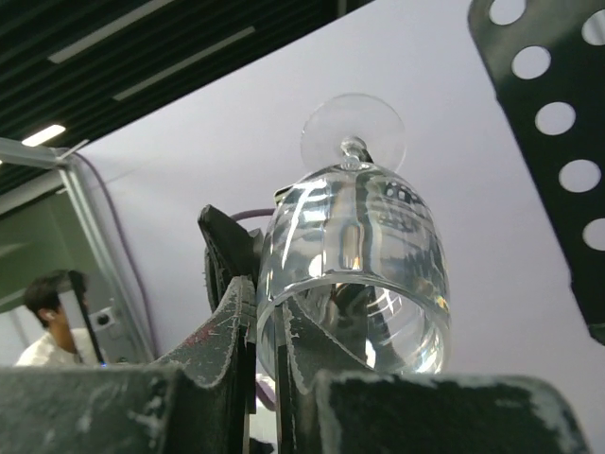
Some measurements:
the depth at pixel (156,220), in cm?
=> Around 82.3 cm.
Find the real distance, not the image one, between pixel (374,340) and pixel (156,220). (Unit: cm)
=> Somewhere around 75.2 cm.
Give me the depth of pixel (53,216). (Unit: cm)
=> Somewhere near 355.7 cm.
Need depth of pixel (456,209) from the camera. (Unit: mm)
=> Close to 768 mm.
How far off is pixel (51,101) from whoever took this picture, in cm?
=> Around 249.2 cm.
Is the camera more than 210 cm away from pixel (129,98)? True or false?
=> true
